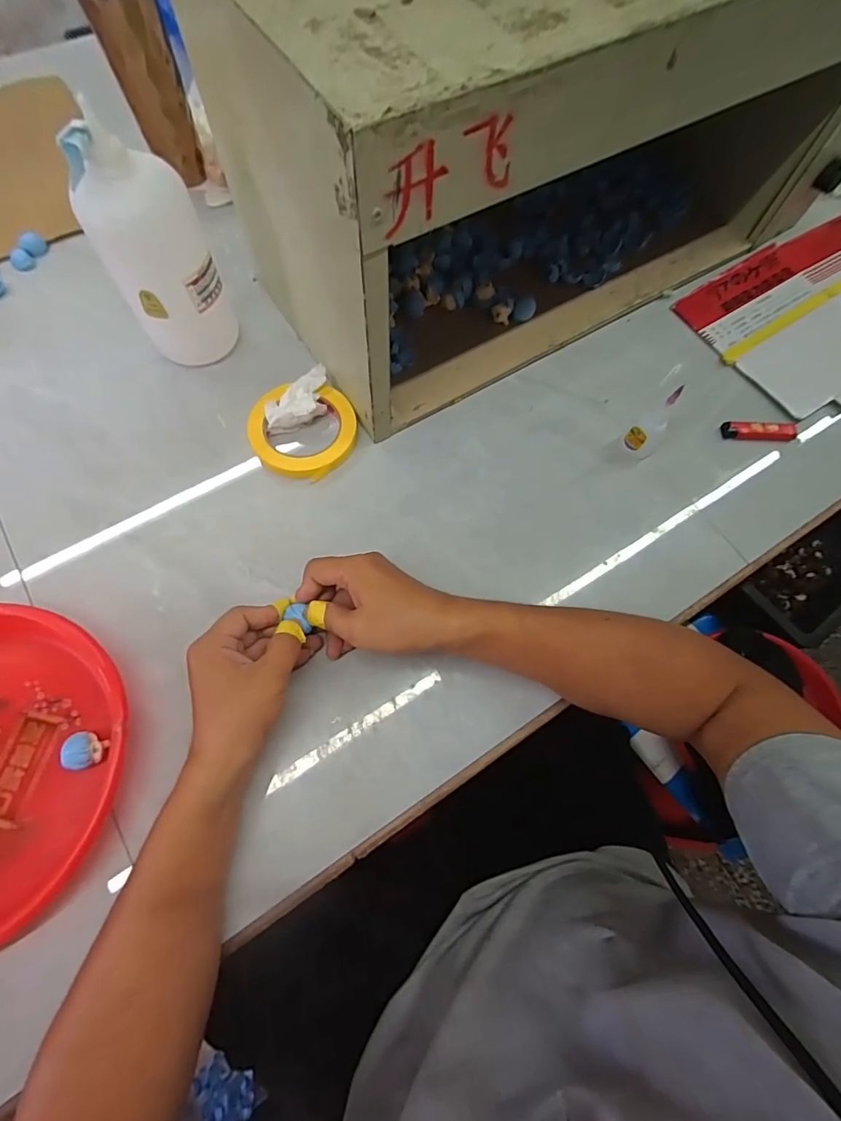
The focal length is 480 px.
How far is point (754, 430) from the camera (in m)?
0.521
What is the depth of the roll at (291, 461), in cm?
50.1
